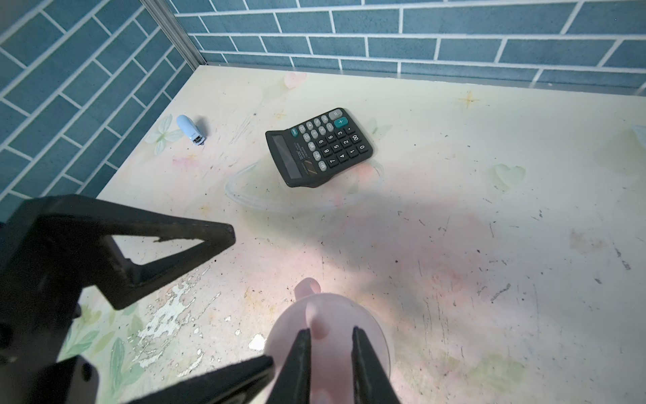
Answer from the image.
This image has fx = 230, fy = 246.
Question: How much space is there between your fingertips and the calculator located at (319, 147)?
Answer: 12.0 inches

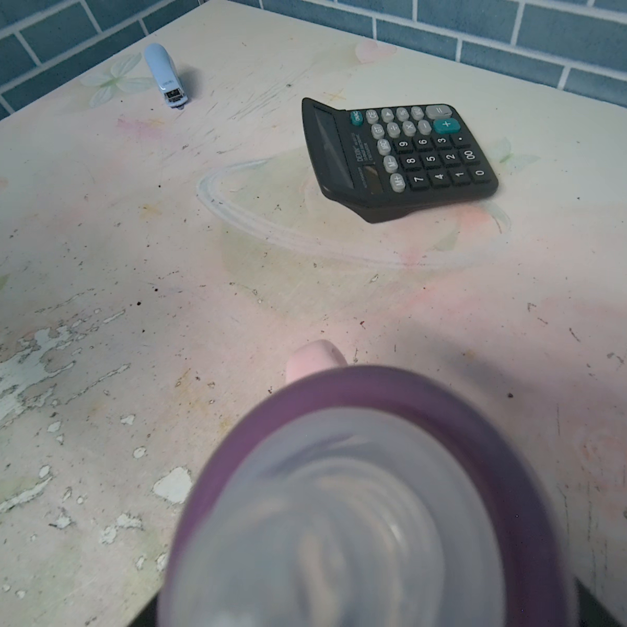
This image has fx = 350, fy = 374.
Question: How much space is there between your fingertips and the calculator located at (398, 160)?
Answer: 10.4 inches

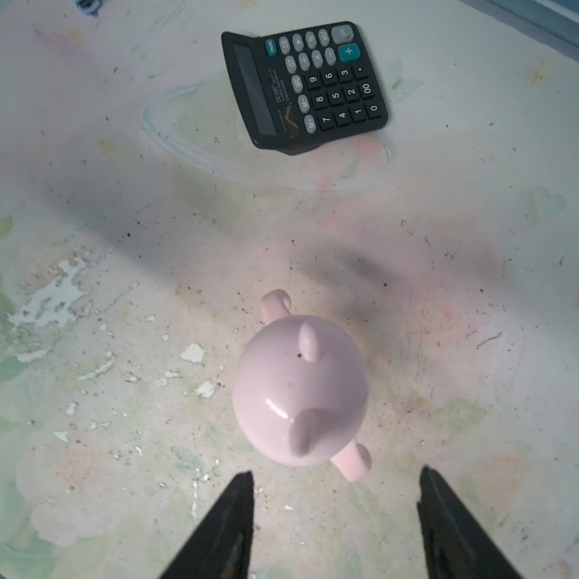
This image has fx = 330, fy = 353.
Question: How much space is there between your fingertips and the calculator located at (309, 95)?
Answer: 13.4 inches

